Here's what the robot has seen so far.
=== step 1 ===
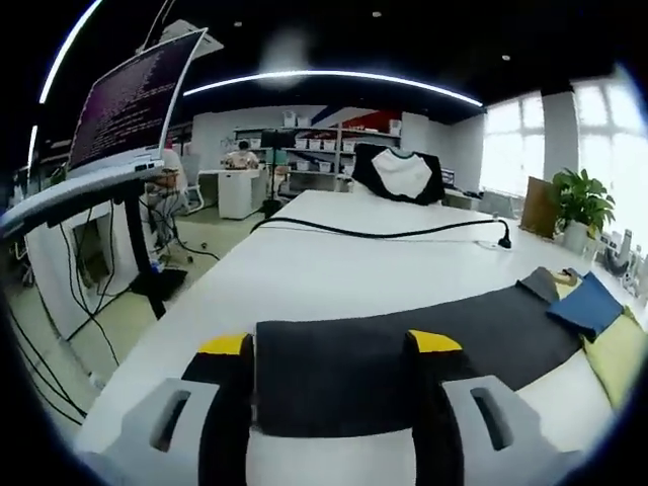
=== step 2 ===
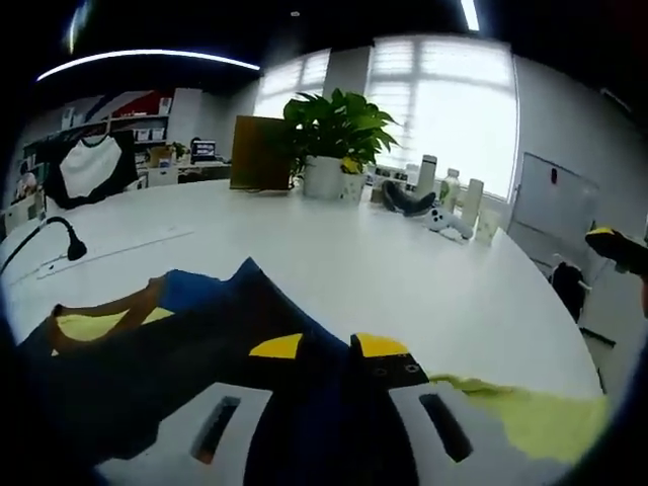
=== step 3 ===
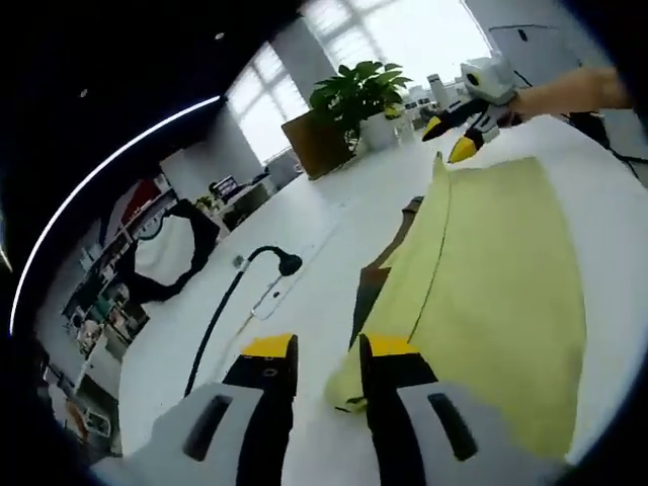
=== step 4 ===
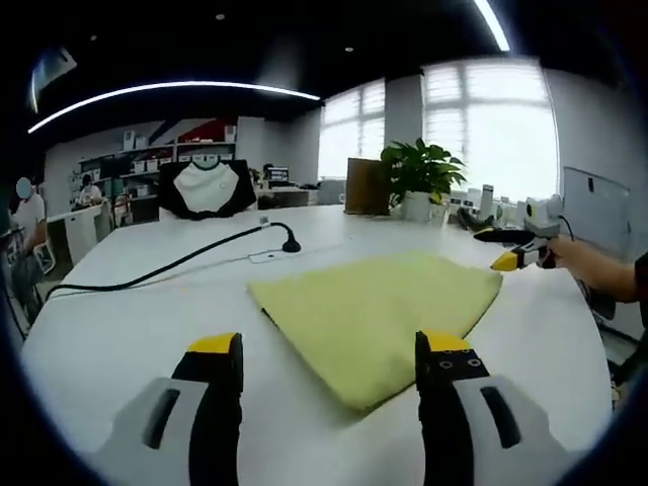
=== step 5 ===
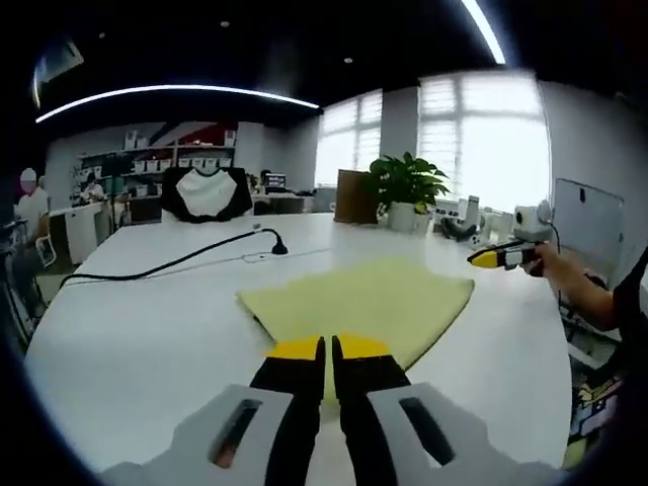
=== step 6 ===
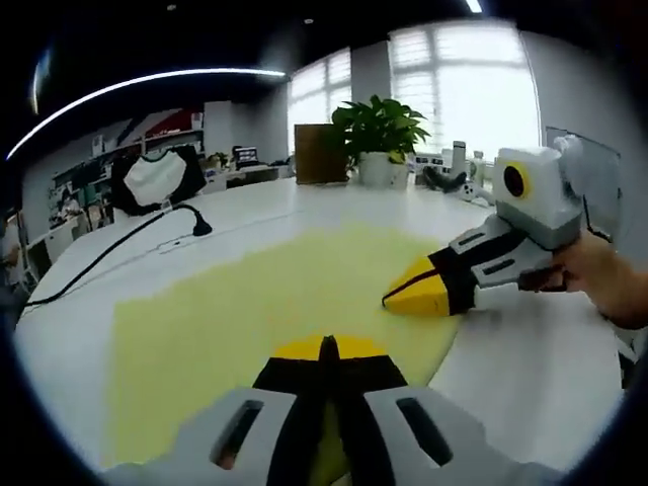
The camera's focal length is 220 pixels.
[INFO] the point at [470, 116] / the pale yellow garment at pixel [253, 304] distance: 2.447 metres
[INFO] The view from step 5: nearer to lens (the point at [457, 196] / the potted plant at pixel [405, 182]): the potted plant at pixel [405, 182]
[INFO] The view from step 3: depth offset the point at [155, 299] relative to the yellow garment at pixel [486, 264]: 0.406 metres
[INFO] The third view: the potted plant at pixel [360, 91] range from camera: 0.624 metres
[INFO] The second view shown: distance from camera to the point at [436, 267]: 0.273 metres
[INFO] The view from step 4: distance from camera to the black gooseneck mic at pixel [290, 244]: 0.415 metres
